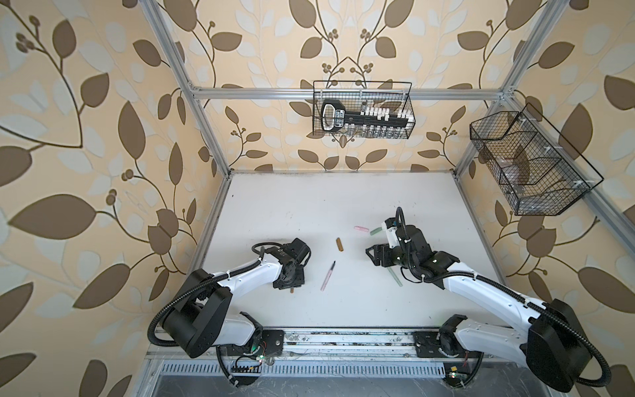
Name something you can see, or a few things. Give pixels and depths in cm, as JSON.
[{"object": "brown pen cap", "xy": [340, 246], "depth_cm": 95.7}, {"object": "side wire basket black", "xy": [510, 144], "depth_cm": 87.0}, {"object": "pink fountain pen", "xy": [327, 278], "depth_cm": 88.3}, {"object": "rear wire basket black", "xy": [343, 109], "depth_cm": 83.0}, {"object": "aluminium base rail", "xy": [307, 353], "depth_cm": 73.8}, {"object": "black socket holder tool", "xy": [367, 122], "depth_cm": 85.5}]
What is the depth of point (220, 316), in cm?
43.9
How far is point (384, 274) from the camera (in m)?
0.90
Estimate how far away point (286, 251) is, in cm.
71.4
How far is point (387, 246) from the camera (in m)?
0.74
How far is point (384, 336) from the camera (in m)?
0.77
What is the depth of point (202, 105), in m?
0.99
